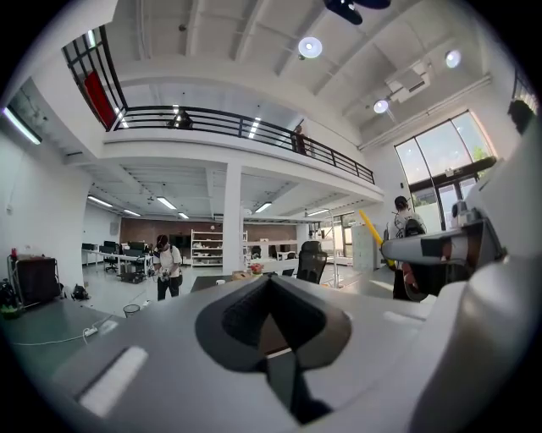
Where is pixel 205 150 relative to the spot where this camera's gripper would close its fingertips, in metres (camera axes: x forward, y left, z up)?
(1.501, 0.905, 0.999)

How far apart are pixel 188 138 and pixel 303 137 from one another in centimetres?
244.0

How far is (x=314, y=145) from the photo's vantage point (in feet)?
9.661

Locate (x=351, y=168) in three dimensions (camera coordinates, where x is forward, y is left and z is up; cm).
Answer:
(337.9, -254.9, 147.2)

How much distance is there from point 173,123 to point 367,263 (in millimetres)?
6702

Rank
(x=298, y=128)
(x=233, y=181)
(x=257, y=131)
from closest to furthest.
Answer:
(x=233, y=181) → (x=257, y=131) → (x=298, y=128)

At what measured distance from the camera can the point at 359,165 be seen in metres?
3.687

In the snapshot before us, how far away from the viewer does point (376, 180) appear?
4.069 meters

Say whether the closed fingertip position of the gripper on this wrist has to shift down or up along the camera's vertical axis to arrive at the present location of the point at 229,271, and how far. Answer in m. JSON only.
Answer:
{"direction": "down", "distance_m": 0.646}

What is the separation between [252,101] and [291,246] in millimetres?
6713

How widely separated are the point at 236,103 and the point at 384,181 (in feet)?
20.788

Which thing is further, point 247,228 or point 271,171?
point 247,228

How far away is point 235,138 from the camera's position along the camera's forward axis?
1.735m

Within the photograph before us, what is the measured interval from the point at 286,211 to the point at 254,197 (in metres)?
2.380

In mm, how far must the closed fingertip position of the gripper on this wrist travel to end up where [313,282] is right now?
1615

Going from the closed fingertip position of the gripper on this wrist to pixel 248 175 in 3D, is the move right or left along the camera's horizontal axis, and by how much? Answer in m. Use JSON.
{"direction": "left", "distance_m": 0.415}

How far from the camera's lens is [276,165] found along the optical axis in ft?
6.692

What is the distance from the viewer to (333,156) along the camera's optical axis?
3.057 metres

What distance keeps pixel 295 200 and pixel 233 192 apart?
3.081 metres

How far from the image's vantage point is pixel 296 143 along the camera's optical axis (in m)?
2.631

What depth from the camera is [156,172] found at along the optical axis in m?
2.101

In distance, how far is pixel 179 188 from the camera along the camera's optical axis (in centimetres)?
295.6

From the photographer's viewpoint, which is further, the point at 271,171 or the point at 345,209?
the point at 345,209

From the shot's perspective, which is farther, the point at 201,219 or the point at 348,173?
the point at 201,219

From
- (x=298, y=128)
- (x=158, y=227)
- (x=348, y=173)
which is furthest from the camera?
(x=158, y=227)

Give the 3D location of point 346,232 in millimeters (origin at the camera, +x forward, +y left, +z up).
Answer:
(5256, -3594, -714)

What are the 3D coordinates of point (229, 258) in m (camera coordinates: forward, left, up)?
(1.549, 0.483, -0.535)
